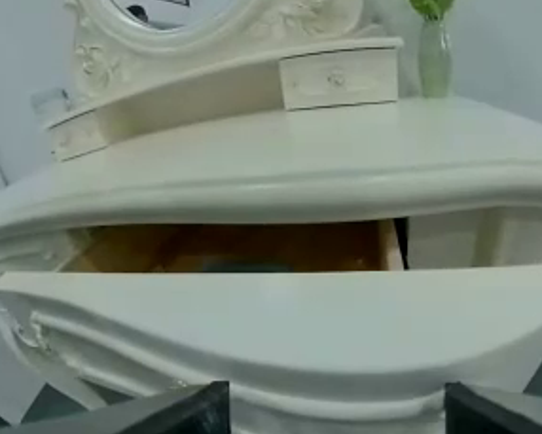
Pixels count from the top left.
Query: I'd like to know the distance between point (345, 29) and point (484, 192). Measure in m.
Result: 0.443
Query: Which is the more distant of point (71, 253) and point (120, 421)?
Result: point (71, 253)
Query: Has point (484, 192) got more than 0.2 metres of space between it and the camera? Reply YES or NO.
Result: NO.
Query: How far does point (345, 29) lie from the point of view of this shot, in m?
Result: 0.443
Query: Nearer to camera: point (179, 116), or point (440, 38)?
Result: point (440, 38)
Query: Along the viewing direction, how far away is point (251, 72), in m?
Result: 0.453
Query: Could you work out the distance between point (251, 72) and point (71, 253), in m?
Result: 0.367
